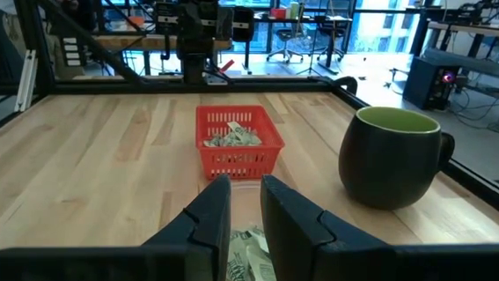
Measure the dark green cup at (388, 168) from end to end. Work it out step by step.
Real size ≈ 12.3 cm
Opposite edges: (374, 206), (411, 111)
Size in the image = √((411 − 374)² + (206 − 111)²) = 102 px
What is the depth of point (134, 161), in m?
0.43
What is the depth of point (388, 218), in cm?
32.9
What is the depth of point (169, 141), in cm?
49.1
